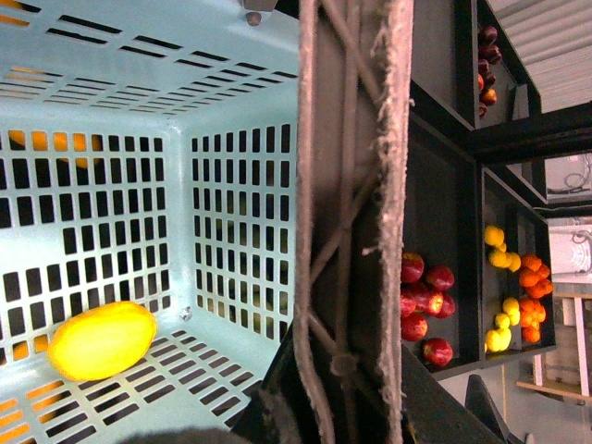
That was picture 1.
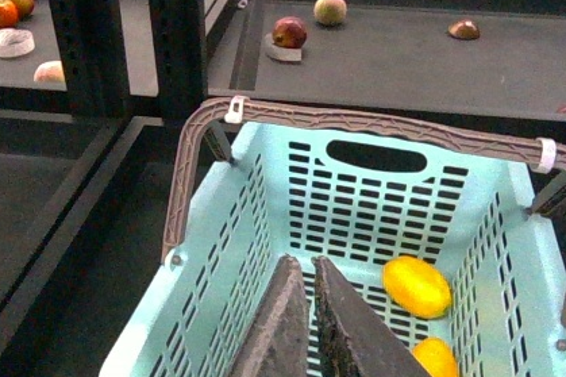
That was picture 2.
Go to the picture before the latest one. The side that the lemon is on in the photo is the left.
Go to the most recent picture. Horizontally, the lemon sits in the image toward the right.
